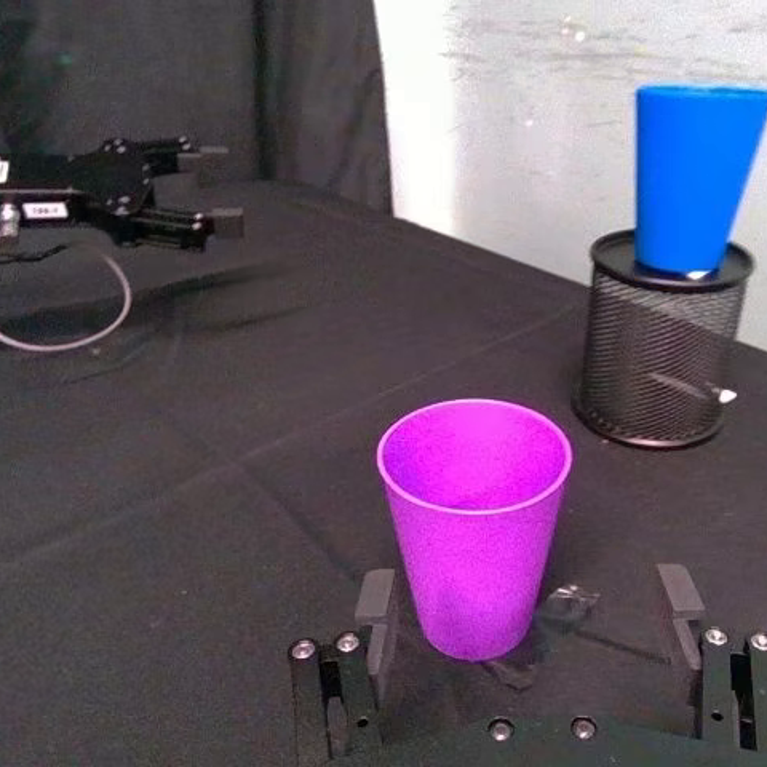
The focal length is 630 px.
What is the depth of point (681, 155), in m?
0.282
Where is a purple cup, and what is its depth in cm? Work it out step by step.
Pixel: (475, 470)
Edges: (459, 400), (522, 637)
Size in the image = sqrt((522 - 459)**2 + (637 - 400)**2) = 245 px
Physical size ~ 9.3 cm
Distance = focal length * physical size / size in the image = 630 * 9.3 / 245 = 23.9 cm
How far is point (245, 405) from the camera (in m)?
0.383
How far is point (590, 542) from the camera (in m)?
0.289
